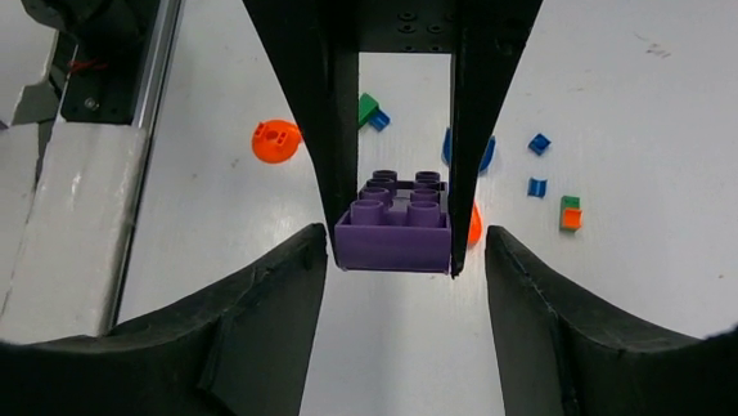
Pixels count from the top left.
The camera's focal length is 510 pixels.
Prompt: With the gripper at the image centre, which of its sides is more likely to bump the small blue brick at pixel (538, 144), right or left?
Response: Right

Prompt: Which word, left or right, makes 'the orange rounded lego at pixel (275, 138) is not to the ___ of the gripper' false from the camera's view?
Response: Left

